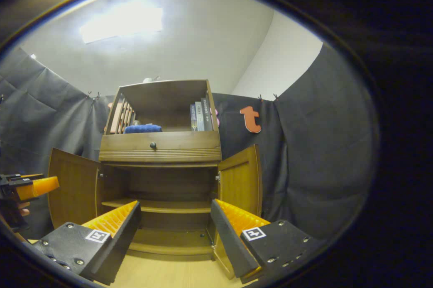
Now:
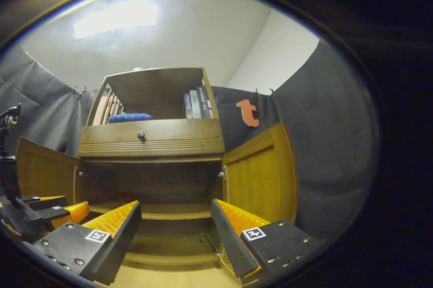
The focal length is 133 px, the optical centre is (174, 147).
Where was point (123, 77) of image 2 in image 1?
[135, 88]
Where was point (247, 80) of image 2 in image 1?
[252, 86]
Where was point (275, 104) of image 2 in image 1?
[277, 109]
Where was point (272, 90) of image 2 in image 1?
[275, 96]
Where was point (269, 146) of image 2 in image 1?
[246, 160]
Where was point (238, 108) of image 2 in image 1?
[241, 115]
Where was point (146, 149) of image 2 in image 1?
[157, 156]
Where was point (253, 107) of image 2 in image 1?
[256, 114]
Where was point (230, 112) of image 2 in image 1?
[233, 119]
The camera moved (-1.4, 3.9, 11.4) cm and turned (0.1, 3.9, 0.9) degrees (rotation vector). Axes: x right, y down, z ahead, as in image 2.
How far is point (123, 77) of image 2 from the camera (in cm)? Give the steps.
Match in image 1: (135, 88)
Lens distortion: too large to triangulate
Estimated depth ~ 69.9 cm
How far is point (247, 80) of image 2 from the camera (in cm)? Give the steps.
Match in image 1: (252, 86)
Lens distortion: too large to triangulate
Estimated depth ~ 171.0 cm
